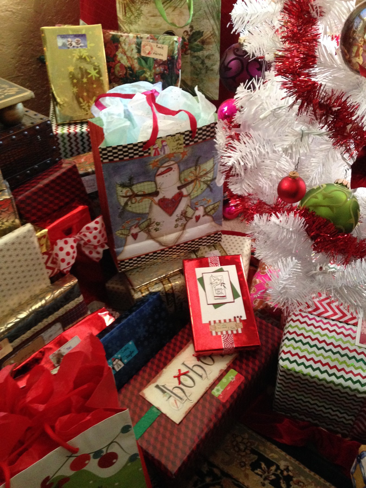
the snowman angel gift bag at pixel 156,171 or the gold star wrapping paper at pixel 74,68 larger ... The snowman angel gift bag
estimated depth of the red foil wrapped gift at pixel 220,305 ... 1052 mm
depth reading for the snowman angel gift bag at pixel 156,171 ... 1024 mm
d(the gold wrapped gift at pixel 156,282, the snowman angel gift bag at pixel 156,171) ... 233 mm
